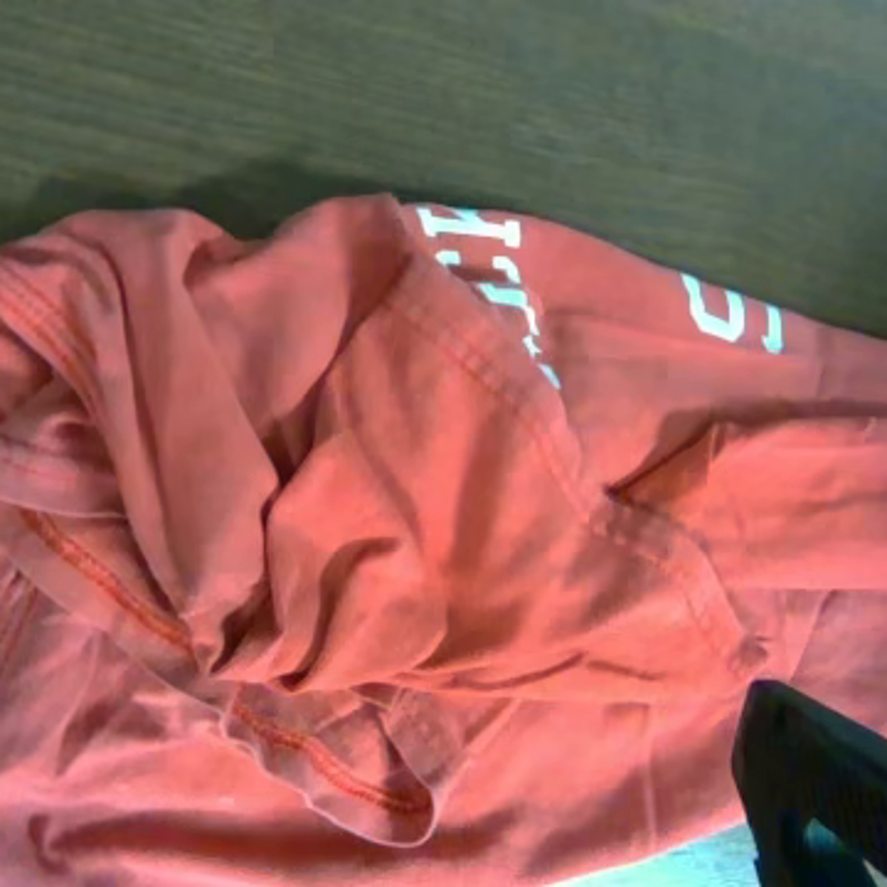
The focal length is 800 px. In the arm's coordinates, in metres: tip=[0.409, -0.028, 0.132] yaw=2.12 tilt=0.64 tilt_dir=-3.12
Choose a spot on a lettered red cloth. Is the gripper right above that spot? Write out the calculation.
Lettered red cloth: pixel (432, 489)
Where the gripper would land: (195, 620)
Gap right in the image ≈ 0.071 m
Gap up in the image ≈ 0.034 m
Image right, in the arm's axes = (cos(yaw), sin(yaw)) = (cos(2.12), sin(2.12)) = (-0.522, 0.853)
Image up, in the arm's axes = (-sin(yaw), cos(yaw)) = (-0.853, -0.522)
Move = gap right * image right + gap up * image up = 0.071 * (-0.522, 0.853) + 0.034 * (-0.853, -0.522) = (-0.066, 0.043) m
Goal = tip + move = (0.409, -0.028) + (-0.066, 0.043) = (0.343, 0.015) m
Length of the move = sqrt((-0.066)^2 + 0.043^2) = 0.079 m
Lined up (within 0.02 m)? 0.079 >= 0.02, so no
